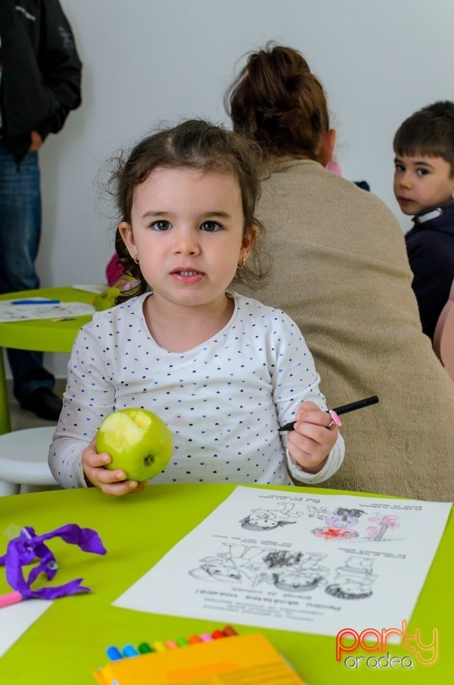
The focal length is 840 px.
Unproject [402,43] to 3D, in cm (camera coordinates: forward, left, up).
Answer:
(439, -92, 155)

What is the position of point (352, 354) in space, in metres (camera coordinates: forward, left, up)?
(1.70, -0.25, -0.03)

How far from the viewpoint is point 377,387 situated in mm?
1688

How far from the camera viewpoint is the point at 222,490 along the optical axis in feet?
3.40

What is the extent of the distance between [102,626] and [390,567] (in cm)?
28

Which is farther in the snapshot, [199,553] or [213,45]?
[213,45]

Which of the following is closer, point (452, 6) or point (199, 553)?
point (199, 553)

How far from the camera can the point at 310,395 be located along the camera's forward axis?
134 centimetres

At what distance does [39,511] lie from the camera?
961mm

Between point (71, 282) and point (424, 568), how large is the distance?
4.02 meters

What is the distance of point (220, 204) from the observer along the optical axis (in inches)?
50.4

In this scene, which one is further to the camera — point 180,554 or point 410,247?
point 410,247

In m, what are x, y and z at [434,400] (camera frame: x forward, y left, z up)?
(1.70, -0.42, -0.12)

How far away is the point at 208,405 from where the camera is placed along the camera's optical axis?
132 cm

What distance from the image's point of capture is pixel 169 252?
4.08 feet

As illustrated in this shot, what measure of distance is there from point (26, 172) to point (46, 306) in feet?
6.29

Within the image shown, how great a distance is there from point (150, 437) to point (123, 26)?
12.7 ft

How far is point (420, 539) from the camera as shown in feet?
2.87

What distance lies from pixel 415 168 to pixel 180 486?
233 centimetres

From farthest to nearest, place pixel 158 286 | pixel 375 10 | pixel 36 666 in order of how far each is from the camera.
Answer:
pixel 375 10 → pixel 158 286 → pixel 36 666

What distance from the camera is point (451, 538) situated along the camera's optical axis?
0.88 metres

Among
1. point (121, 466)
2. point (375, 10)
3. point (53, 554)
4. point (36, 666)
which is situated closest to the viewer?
point (36, 666)

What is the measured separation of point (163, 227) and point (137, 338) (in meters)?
0.20
